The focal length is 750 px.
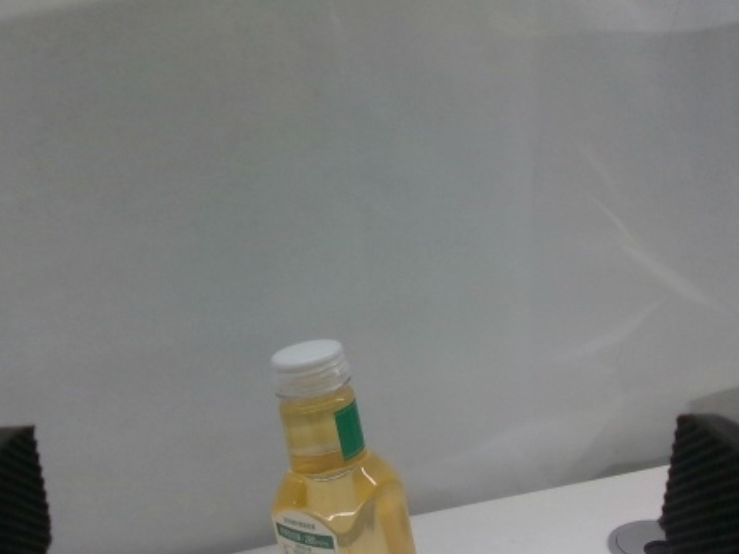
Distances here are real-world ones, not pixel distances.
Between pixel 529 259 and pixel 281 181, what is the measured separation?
0.677 ft

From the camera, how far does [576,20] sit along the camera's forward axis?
1.872 ft

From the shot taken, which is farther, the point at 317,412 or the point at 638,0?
the point at 638,0

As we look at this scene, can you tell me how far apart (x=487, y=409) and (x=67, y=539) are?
0.353 m

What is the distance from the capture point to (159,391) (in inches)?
22.80

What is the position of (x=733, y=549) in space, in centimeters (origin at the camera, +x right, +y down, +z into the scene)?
(4.9, 3.7, 10.6)

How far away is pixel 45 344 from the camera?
559 mm

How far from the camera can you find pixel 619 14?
1.887 ft

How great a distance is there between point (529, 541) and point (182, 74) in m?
0.415

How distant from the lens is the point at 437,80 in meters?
0.563

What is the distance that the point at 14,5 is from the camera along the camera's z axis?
0.510 meters

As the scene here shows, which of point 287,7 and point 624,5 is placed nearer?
point 287,7

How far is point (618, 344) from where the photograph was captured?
0.634 m

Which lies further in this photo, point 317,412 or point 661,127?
point 661,127

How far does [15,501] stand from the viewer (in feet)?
0.344

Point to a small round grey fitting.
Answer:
(649, 543)

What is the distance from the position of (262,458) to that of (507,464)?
204 mm

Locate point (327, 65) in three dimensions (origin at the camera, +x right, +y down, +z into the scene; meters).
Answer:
(-0.030, -0.153, 0.547)
